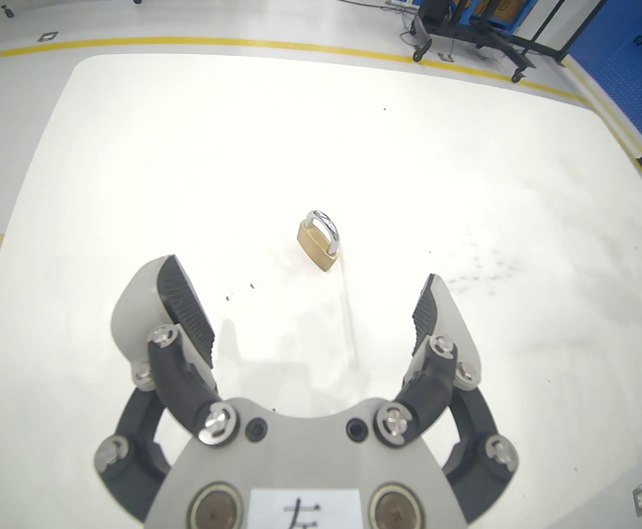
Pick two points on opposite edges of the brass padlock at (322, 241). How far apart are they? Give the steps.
Actual size: about 4.3 cm
Edges: (302, 221), (337, 256)
Apparent size = sqrt((337 - 302)^2 + (256 - 221)^2) = 49 px
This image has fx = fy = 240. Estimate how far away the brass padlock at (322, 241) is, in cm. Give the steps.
Depth = focal length * actual size / apparent size = 240 * 4.3 / 49 = 21.1 cm
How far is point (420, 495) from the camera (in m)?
0.048
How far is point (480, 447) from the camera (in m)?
0.065
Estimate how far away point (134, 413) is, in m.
0.073
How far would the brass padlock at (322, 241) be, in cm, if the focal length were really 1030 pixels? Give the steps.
Depth = focal length * actual size / apparent size = 1030 * 4.3 / 49 = 90.4 cm
